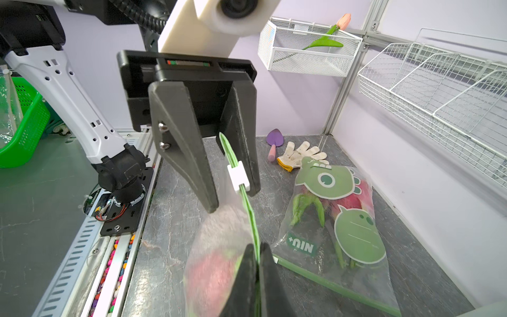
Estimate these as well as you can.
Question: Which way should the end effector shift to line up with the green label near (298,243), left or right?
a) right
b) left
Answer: a

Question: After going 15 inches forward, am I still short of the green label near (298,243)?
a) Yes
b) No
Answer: b

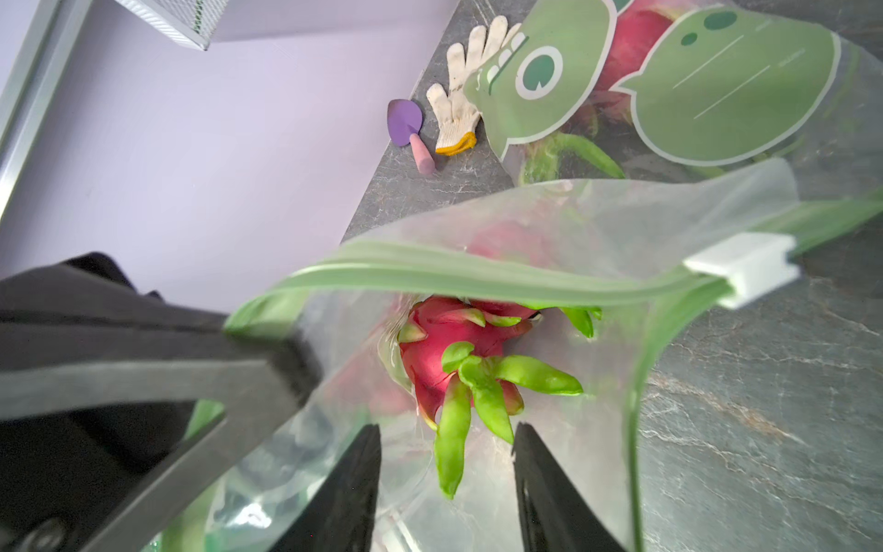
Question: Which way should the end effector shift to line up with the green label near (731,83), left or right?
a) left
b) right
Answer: b

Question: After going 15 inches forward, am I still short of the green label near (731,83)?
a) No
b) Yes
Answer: a

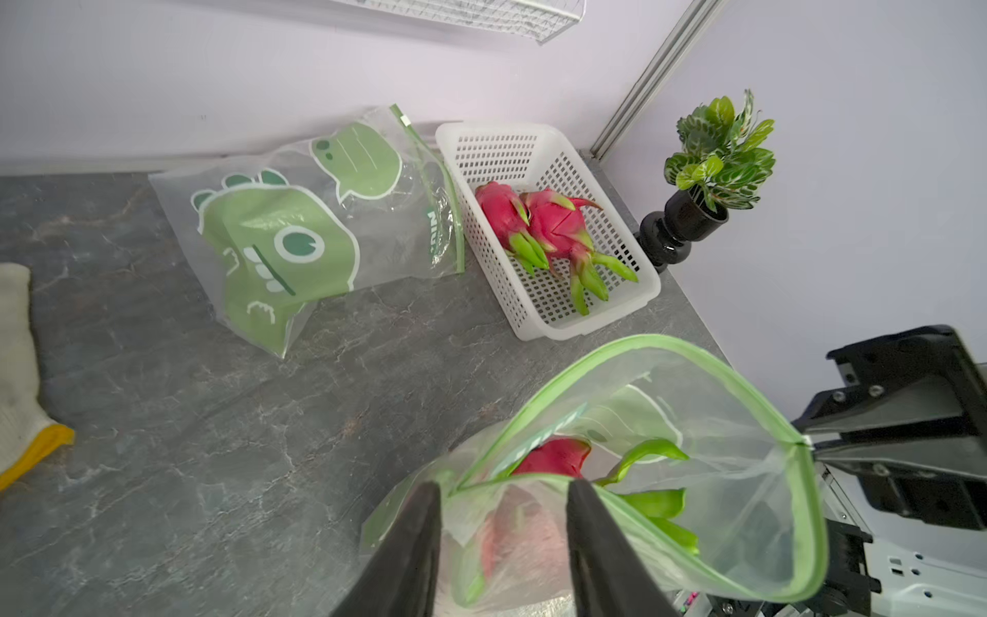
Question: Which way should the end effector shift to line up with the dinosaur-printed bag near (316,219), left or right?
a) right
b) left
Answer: b

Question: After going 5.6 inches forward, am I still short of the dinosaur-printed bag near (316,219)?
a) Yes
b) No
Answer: a

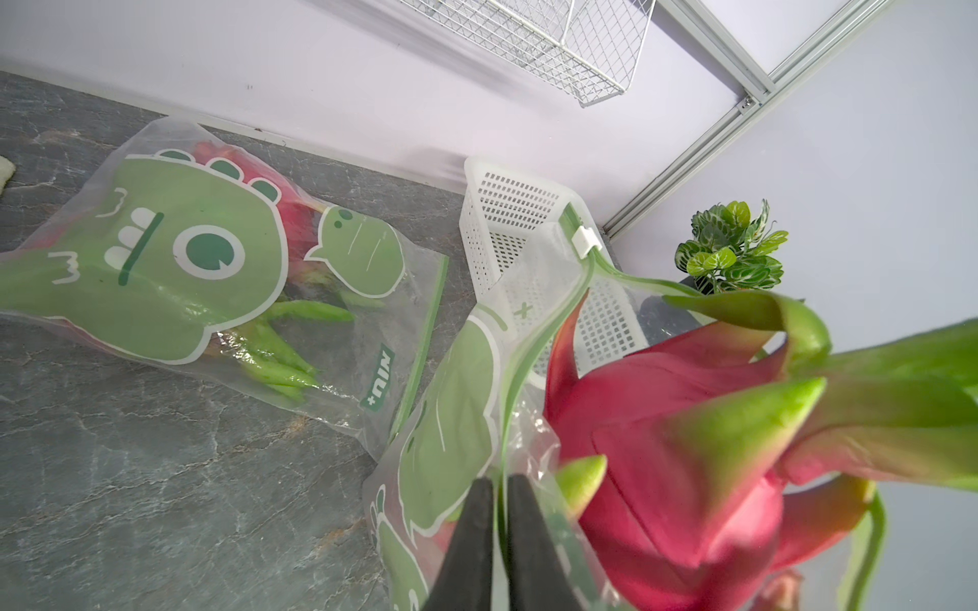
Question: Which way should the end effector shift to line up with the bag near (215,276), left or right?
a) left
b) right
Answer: a

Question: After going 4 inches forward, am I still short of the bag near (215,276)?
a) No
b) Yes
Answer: b

